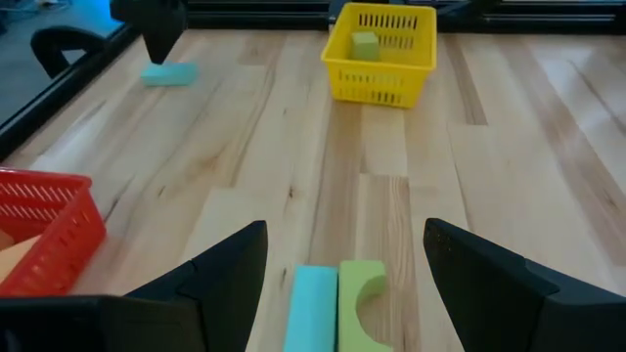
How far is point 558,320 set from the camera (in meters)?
0.05

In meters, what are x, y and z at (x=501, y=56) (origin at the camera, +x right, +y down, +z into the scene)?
(0.248, -0.165, 0.420)

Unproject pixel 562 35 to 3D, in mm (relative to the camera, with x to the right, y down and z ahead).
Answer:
(354, -207, 450)

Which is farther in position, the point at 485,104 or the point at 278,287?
the point at 485,104

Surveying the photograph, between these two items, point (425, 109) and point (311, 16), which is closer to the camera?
point (425, 109)

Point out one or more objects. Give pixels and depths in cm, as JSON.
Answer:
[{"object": "green block", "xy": [348, 303], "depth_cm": 18.4}, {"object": "light blue block", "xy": [311, 308], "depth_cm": 19.6}]

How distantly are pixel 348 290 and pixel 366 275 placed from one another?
15 mm

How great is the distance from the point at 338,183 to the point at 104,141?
255 mm

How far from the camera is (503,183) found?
0.28 m

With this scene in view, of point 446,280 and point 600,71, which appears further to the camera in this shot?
point 600,71

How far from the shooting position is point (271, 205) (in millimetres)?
271

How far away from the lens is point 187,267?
0.234 ft

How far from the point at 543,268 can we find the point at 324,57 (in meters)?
0.30

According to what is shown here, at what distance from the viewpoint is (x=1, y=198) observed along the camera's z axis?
0.24m

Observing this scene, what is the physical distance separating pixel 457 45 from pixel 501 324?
462mm

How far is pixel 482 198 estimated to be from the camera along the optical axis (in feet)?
0.88

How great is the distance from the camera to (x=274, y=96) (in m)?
0.38

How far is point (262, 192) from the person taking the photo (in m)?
0.28
